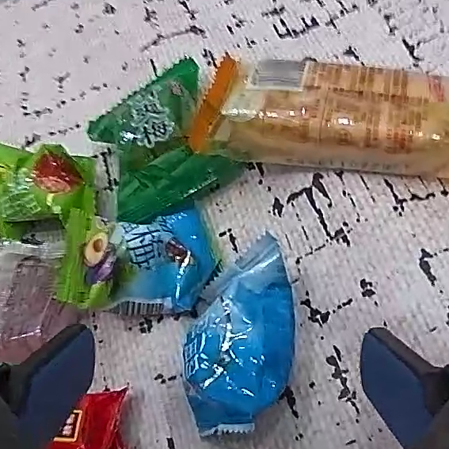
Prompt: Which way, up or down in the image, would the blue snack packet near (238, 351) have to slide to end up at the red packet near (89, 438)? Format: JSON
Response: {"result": "down"}

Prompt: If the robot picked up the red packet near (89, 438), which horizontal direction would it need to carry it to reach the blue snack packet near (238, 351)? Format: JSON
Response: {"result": "right"}

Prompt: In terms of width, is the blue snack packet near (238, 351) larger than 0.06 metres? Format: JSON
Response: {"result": false}

